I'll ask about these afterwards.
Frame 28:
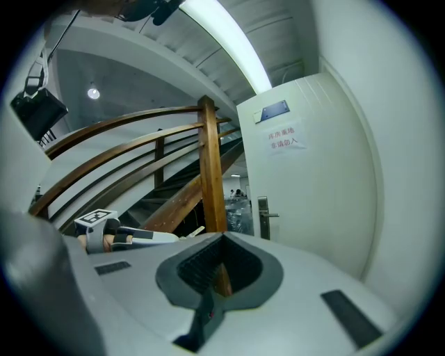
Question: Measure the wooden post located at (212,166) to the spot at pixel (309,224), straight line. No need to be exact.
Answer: ~3ft

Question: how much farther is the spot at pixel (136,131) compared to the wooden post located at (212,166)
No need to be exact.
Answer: ~2ft

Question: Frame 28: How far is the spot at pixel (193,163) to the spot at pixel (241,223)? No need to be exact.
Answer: ~5ft

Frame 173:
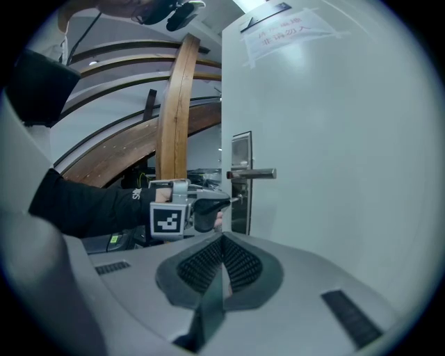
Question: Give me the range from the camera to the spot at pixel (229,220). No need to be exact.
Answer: ~1ft

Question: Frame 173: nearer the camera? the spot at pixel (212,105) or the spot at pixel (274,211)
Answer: The spot at pixel (274,211)

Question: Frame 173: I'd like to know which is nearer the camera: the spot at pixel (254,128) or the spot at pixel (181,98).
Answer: The spot at pixel (254,128)

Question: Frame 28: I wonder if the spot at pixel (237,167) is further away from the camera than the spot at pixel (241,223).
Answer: Yes

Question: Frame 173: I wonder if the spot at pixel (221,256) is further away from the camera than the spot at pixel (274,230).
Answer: No

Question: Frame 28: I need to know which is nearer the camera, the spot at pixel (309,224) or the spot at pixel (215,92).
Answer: The spot at pixel (309,224)

